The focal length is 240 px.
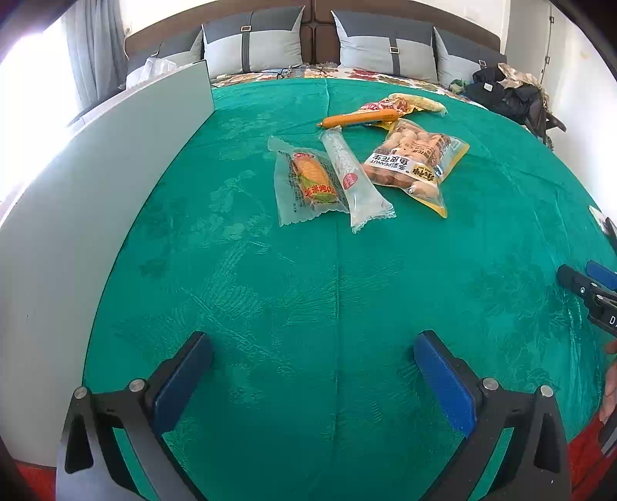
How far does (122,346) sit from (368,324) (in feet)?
0.484

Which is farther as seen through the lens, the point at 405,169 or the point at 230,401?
the point at 405,169

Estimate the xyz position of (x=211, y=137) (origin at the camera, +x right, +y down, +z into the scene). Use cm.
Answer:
(-12.7, -16.2, 25.0)

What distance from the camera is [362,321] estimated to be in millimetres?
118

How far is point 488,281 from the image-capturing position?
128 mm

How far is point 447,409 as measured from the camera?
0.066 m

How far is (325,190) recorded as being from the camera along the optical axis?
5.96 inches

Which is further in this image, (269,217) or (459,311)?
(269,217)

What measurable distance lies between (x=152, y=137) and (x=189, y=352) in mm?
216

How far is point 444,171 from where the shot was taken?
18.6 centimetres

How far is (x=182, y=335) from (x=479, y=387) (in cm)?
14.0

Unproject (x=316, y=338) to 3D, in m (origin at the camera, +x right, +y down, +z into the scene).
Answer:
(0.002, 0.036, 0.113)

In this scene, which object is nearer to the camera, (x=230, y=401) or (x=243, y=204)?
(x=230, y=401)

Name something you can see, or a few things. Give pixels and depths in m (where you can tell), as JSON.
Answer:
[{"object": "green cloth", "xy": [308, 289], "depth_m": 0.129}, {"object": "yellow peanut bag", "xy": [417, 164], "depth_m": 0.167}, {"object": "corn pack", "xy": [310, 180], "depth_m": 0.155}, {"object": "clear stick pack", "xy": [351, 177]}, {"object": "long red-and-yellow pack", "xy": [401, 103], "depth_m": 0.278}, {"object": "orange sausage", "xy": [360, 118], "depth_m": 0.229}]

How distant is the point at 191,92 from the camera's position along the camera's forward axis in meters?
0.230

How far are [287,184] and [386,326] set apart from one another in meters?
0.111

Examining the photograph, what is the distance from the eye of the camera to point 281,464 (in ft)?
0.255

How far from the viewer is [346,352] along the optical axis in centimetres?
10.9
